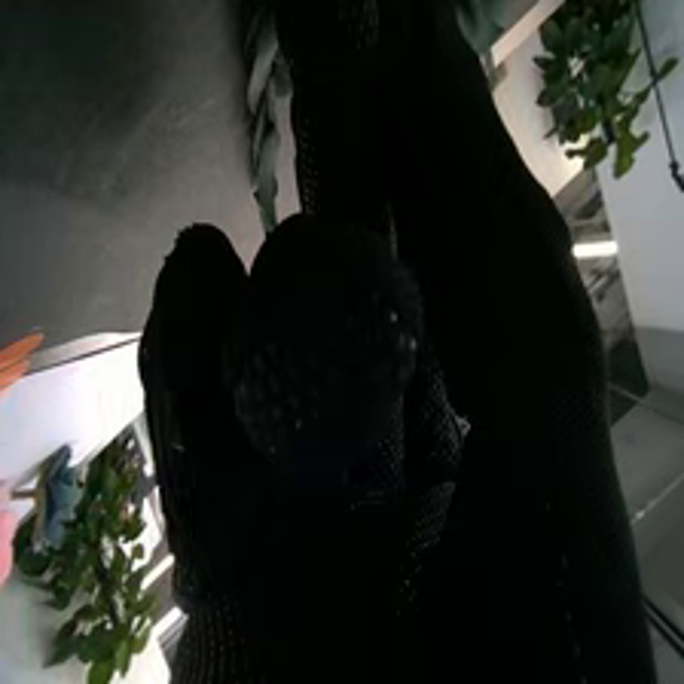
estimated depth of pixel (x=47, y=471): 26.1 cm
